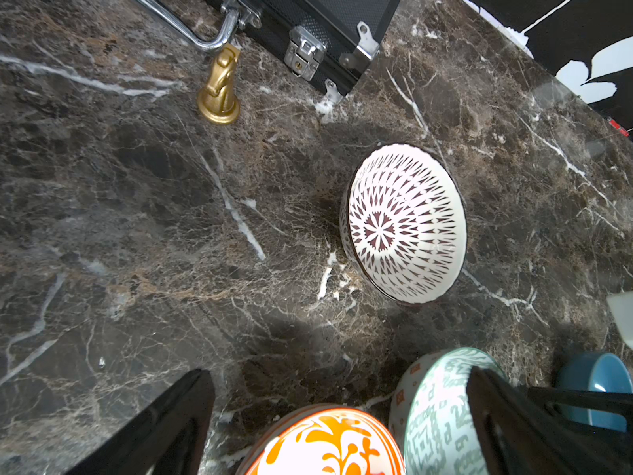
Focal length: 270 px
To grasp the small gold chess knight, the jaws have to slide left.
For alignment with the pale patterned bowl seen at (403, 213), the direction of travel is right.
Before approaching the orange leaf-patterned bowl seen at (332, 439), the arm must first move 0 in to the left and 3 in down.
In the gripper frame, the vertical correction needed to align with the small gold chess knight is 3 in up.
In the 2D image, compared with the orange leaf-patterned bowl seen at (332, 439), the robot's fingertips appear higher.
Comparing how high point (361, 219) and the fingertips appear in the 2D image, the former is higher.
